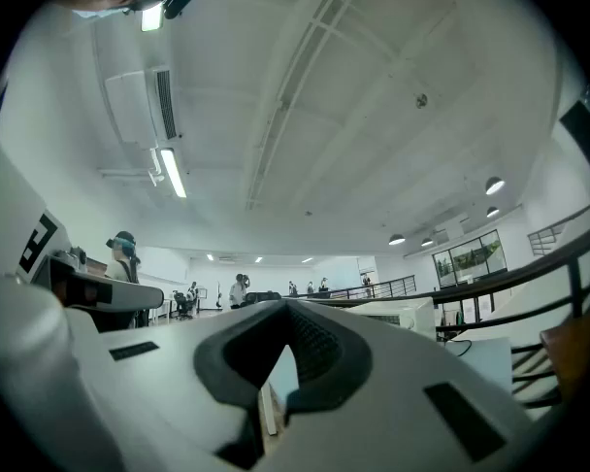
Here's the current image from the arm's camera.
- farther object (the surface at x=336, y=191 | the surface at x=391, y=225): surface at x=391, y=225
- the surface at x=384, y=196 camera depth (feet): 12.5
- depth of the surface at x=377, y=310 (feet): 2.0
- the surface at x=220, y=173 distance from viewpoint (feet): 8.9
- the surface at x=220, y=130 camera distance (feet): 6.2
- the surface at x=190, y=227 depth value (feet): 10.9
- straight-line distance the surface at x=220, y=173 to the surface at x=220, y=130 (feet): 3.2
